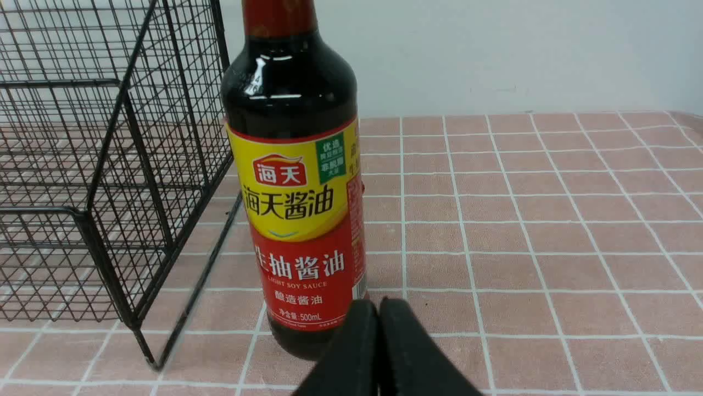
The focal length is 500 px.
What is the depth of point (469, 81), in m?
0.54
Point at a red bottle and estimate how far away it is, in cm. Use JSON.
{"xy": [289, 83], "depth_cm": 18.4}
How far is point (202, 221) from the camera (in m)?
0.41
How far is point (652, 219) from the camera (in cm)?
38.6
